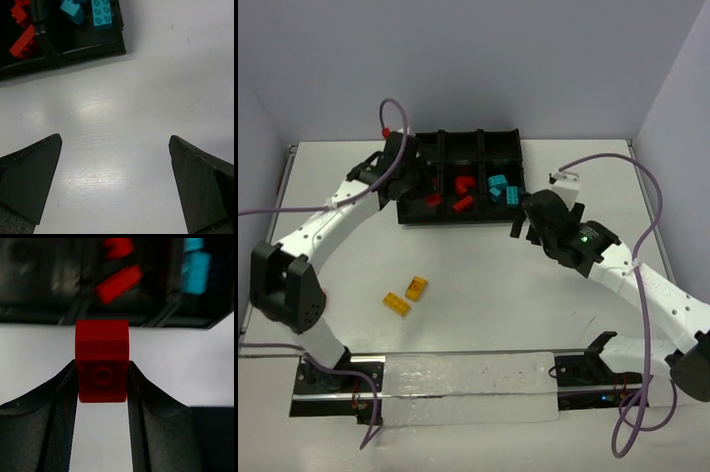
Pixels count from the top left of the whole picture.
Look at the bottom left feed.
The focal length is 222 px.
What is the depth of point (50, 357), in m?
0.311
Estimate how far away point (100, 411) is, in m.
0.357
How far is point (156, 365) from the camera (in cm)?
38.5
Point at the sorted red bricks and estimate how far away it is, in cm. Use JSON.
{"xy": [119, 284], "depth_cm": 29.4}
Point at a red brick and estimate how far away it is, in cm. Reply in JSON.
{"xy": [101, 346], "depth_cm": 12.8}
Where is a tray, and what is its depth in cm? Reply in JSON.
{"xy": [16, 313], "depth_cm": 24.6}
